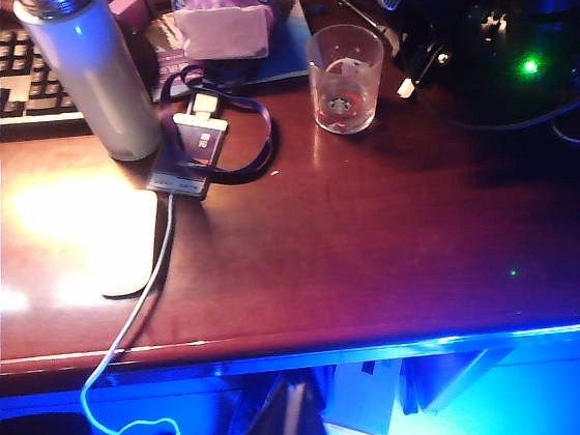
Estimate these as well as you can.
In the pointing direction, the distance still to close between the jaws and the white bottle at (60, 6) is 31.9 cm.
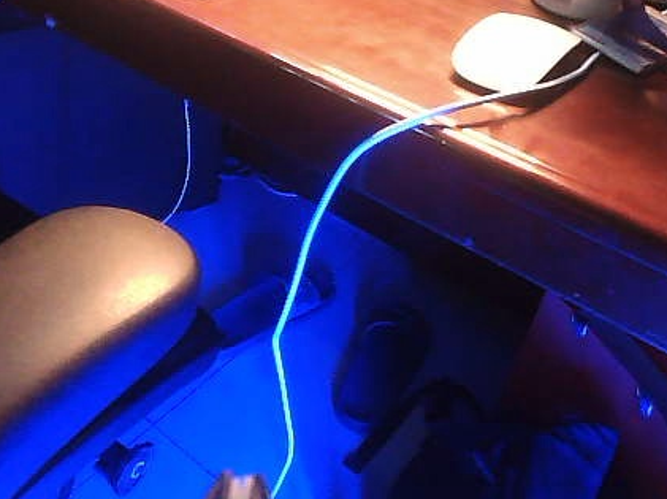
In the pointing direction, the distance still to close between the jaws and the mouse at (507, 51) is 38.2 cm.
